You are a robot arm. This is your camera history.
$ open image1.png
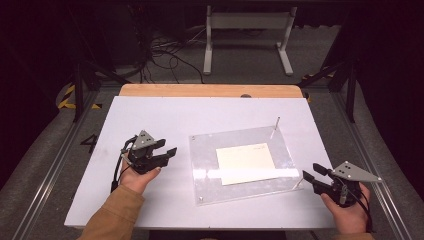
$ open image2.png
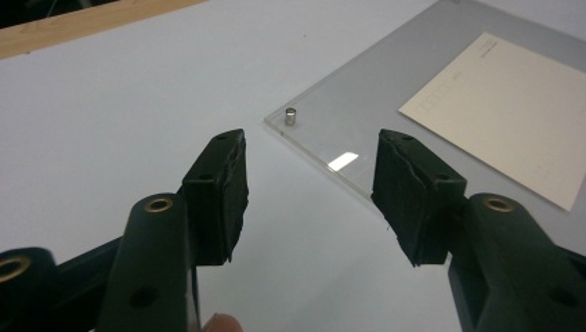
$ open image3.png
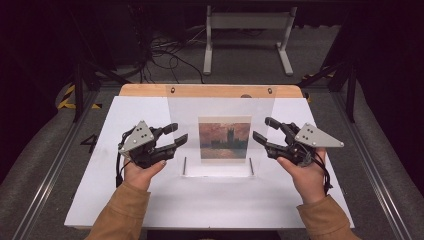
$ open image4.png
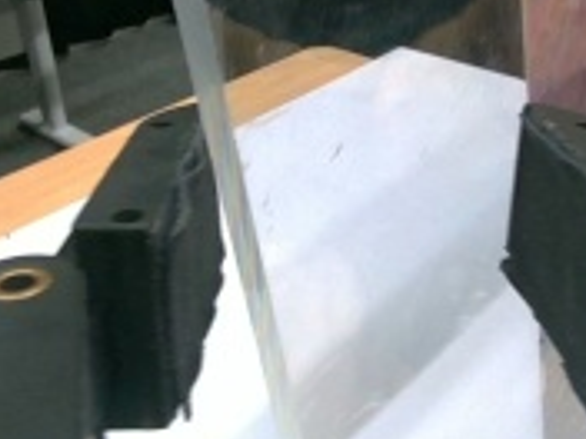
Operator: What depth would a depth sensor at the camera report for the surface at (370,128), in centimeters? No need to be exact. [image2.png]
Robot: 23
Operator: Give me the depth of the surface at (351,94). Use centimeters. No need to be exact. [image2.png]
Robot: 26
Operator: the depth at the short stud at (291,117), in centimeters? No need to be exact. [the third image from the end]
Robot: 23
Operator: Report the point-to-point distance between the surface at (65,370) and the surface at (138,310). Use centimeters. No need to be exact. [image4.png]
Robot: 2
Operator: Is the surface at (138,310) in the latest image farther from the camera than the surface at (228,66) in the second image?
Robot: Nope
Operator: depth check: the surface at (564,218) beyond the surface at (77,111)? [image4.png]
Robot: Nope
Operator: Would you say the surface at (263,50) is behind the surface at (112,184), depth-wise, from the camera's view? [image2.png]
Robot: Yep
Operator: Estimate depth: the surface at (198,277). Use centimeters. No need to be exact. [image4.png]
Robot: 9
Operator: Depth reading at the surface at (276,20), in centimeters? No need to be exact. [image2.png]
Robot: 33
